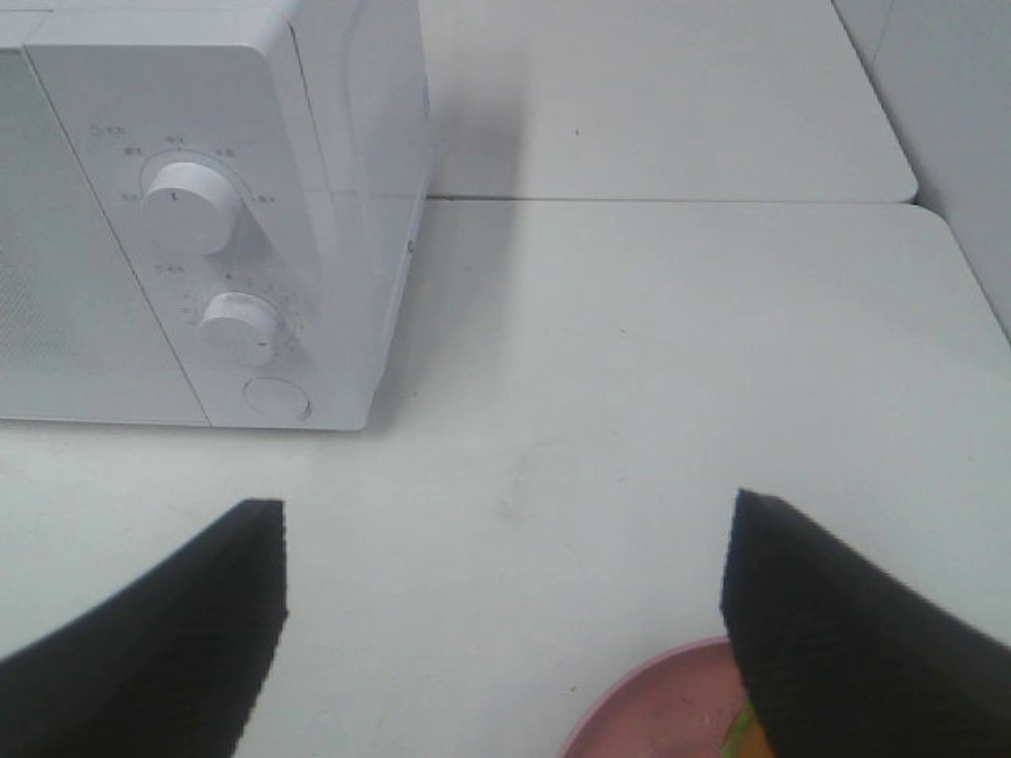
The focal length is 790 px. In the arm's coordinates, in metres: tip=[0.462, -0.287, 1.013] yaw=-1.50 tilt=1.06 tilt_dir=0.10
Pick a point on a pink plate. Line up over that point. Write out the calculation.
Pink plate: pixel (646, 709)
Where the gripper would land: below the picture
Gap right in the picture ~ 0.058 m
Gap up in the picture ~ 0.049 m
Picture right, in the arm's axes = (cos(yaw), sin(yaw)) = (cos(-1.50), sin(-1.50)) = (0.071, -0.997)
Picture up, in the arm's axes = (-sin(yaw), cos(yaw)) = (0.997, 0.071)
Move = gap right * picture right + gap up * picture up = 0.058 * (0.071, -0.997) + 0.049 * (0.997, 0.071) = (0.053, -0.054) m
Goal = tip + move = (0.462, -0.287) + (0.053, -0.054) = (0.515, -0.341) m
Distance to move = sqrt(0.053**2 + (-0.054)**2) = 0.076 m
Lined up before the move (within 0.02 m)? 0.076 >= 0.02, so no
